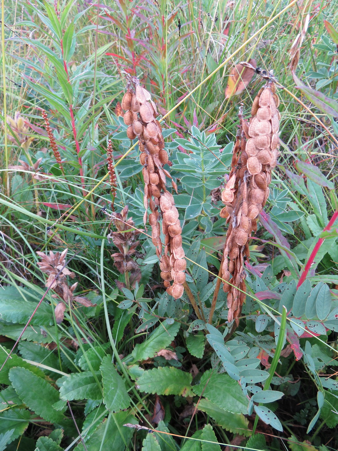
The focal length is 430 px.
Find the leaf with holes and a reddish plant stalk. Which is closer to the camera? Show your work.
Leaf with holes: pixel (301, 299), depth ≈ 24.0 cm
Reddish plant stalk: pixel (74, 124), depth ≈ 32.0 cm
Depths: 24.0 < 32.0
Closer to the camera: leaf with holes
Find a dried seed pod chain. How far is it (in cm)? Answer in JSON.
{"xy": [247, 190], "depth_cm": 19.5}
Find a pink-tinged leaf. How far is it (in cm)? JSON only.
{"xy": [314, 174], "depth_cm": 20.6}
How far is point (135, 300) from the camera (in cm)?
28.5
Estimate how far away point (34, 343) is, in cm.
30.6
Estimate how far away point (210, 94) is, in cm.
42.9
